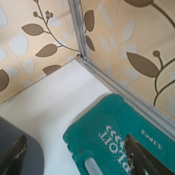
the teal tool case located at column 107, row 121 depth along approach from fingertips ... 4.9 in.
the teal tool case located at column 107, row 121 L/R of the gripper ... Right.
